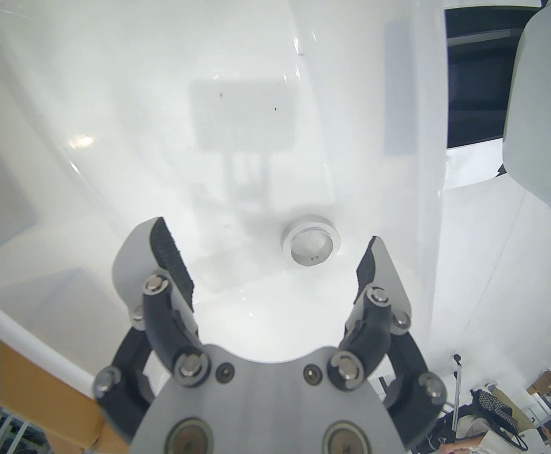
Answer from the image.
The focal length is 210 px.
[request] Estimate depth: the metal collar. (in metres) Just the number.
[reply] 0.164
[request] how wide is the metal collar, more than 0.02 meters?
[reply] yes
